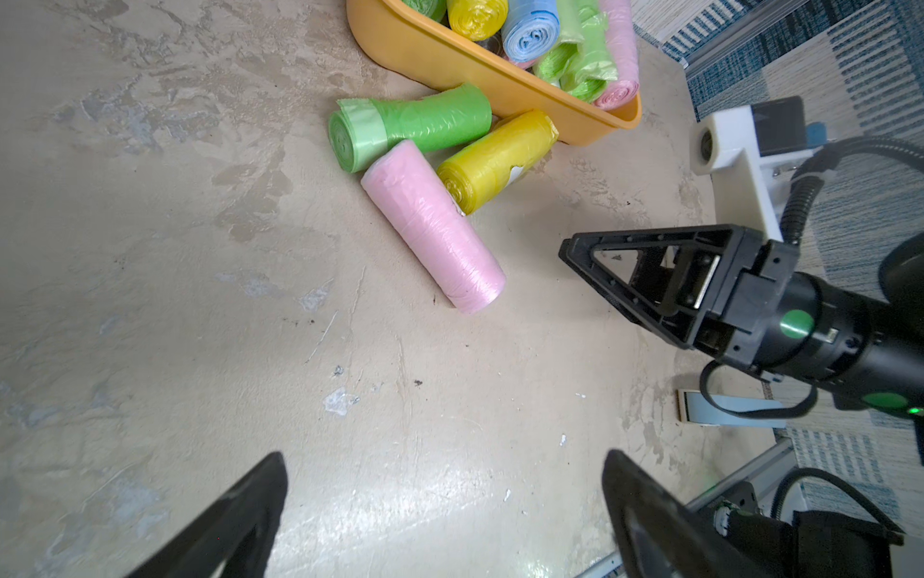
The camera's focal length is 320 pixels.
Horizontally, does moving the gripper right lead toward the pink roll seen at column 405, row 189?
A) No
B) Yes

A

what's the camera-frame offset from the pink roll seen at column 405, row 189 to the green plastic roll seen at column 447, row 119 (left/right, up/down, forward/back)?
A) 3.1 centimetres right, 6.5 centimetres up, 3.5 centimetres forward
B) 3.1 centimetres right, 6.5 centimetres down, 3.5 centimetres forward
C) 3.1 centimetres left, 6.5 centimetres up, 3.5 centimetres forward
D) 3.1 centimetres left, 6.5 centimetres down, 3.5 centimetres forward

A

